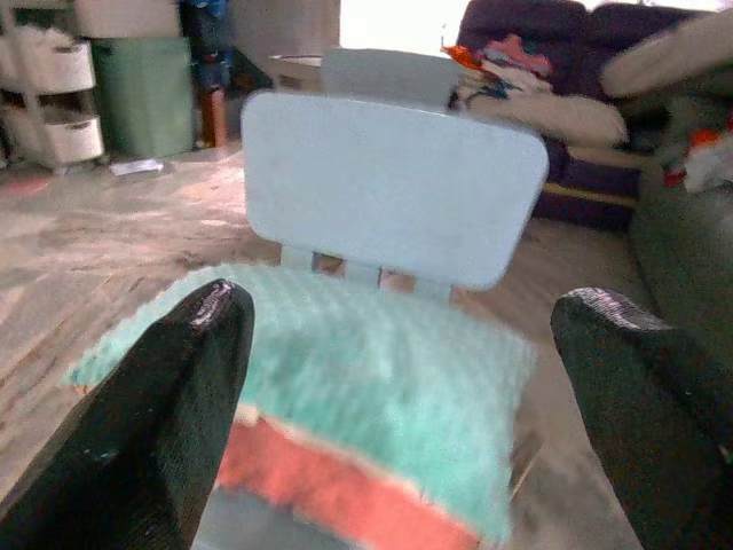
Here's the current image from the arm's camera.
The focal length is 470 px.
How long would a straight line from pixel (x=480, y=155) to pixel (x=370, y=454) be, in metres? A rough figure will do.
0.34 m
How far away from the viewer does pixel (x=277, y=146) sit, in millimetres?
606 mm
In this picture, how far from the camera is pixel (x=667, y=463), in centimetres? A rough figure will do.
7 cm
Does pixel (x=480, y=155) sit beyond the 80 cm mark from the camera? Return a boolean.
False
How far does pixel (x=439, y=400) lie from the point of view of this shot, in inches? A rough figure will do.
16 in
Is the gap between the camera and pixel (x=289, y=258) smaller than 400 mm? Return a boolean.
False
